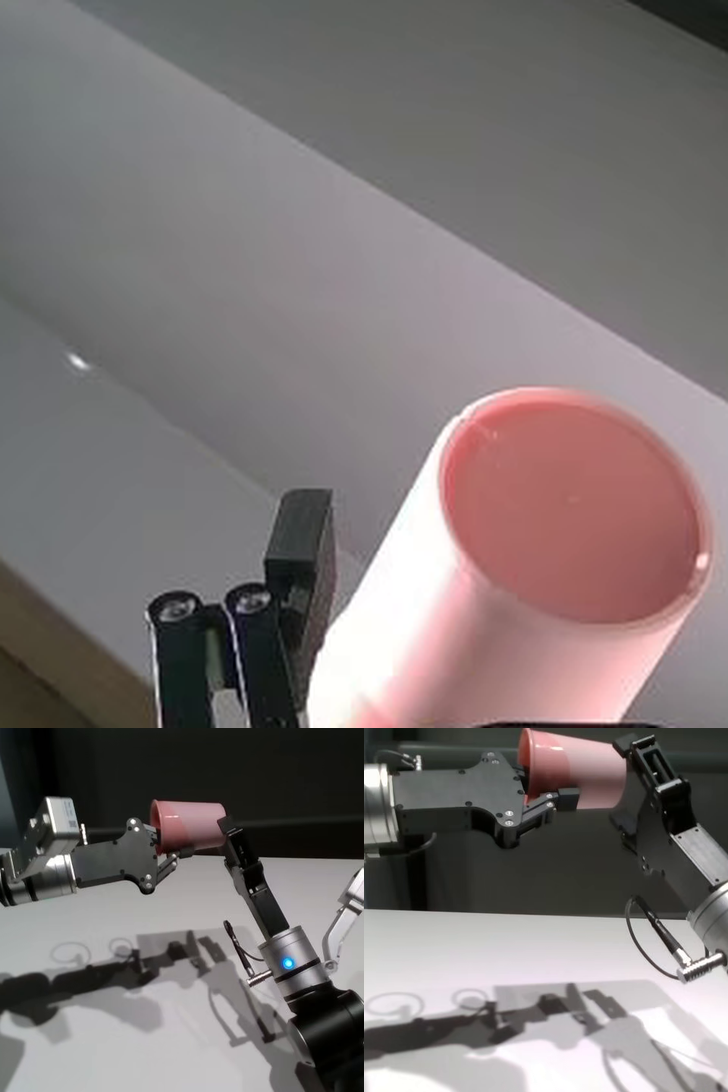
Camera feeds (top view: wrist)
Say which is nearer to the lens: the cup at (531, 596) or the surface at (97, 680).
The cup at (531, 596)

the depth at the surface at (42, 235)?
116.5 cm

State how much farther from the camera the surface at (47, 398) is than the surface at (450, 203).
49.0 cm

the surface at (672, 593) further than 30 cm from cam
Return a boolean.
False

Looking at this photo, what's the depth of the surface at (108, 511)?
115.3 cm

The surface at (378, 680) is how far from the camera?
20.3 cm

